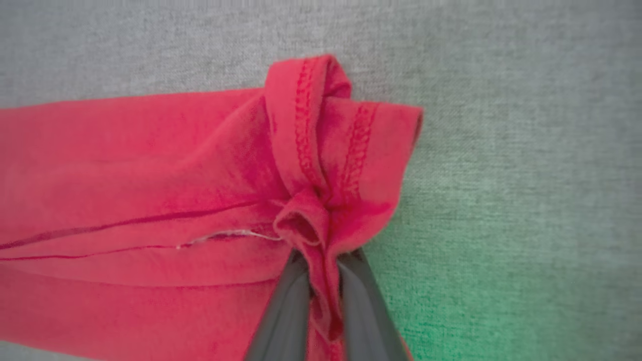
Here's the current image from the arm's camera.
does the spot at pixel (501, 109) exceed 20 cm in distance from the camera
Write 1 for yes and 0 for no. 0
does the spot at pixel (552, 56) exceed 4 cm in distance from the camera
Write 1 for yes and 0 for no. 1
does the spot at pixel (430, 30) exceed 4.5 cm in distance from the camera
Write 1 for yes and 0 for no. 1
does the spot at pixel (549, 110) exceed 4 cm in distance from the camera
Write 1 for yes and 0 for no. 1
does the spot at pixel (574, 269) exceed 20 cm in distance from the camera
Write 1 for yes and 0 for no. 0
